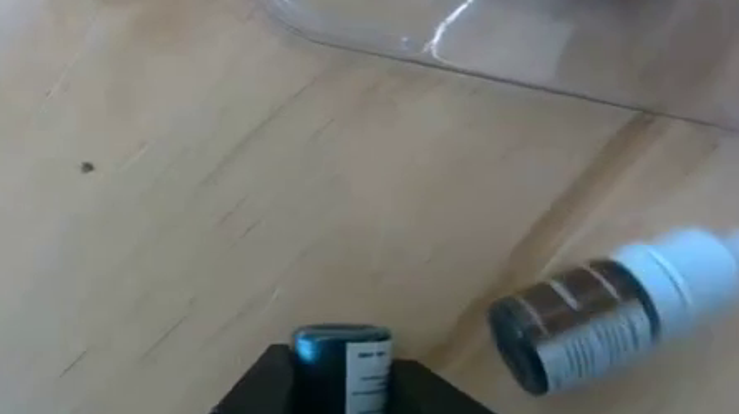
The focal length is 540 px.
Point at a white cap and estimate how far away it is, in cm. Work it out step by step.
Pixel: (693, 267)
Endpoints: (676, 231), (720, 311)
Span in pixels = sqrt((720 - 676)**2 + (311 - 231)**2) = 91 px
Real span ~ 1.7 cm
Depth = focal length * real span / span in pixels = 540 * 1.7 / 91 = 10.1 cm
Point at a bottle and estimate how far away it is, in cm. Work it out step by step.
Pixel: (590, 318)
Endpoints: (611, 255), (651, 346)
Span in pixels = sqrt((651 - 611)**2 + (346 - 255)**2) = 99 px
Real span ~ 1.9 cm
Depth = focal length * real span / span in pixels = 540 * 1.9 / 99 = 10.4 cm
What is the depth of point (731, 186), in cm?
10.8
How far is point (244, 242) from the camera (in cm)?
11.3
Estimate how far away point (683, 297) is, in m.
0.10
